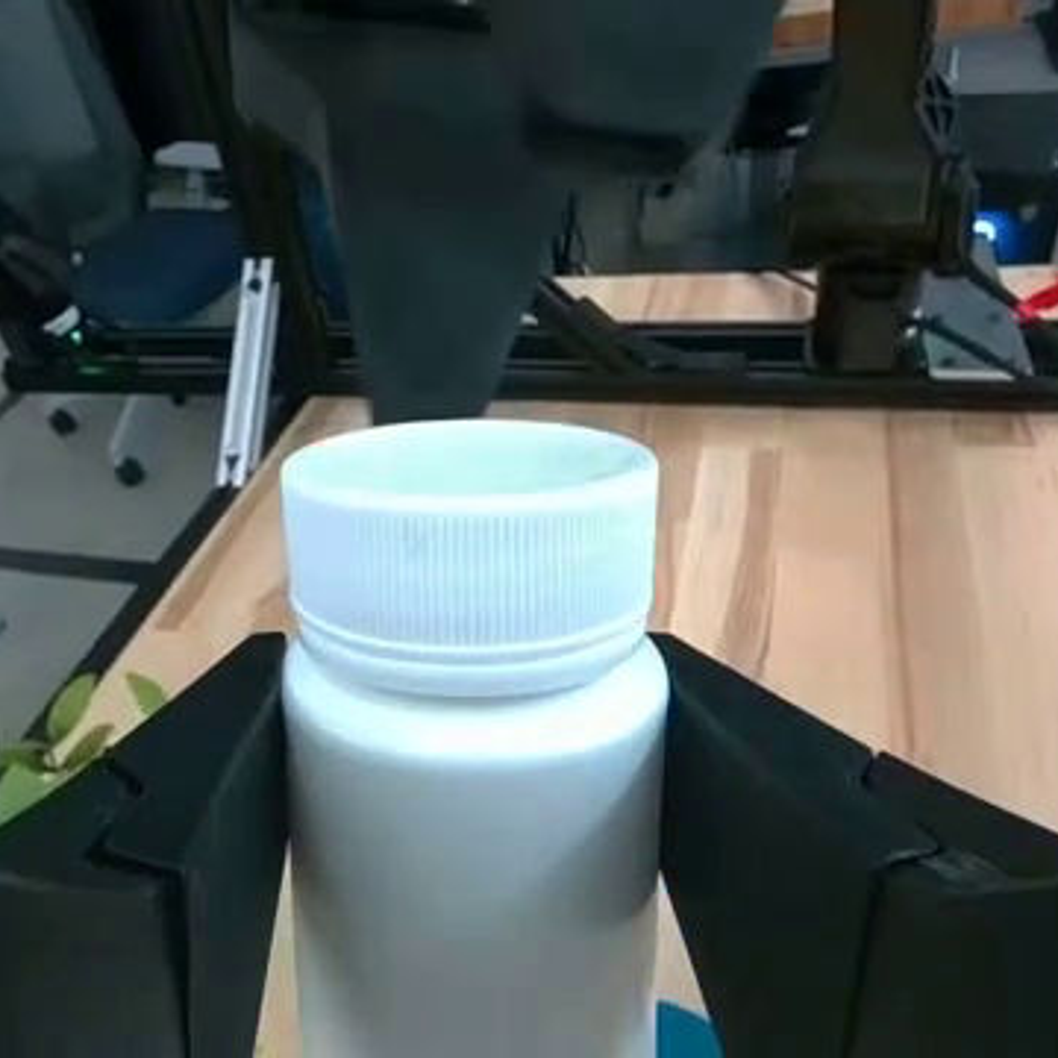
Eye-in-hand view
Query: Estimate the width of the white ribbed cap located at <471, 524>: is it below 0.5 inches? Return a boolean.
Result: false
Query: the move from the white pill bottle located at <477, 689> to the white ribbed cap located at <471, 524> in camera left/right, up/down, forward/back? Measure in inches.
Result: left by 0.0, then up by 0.5, then back by 0.1
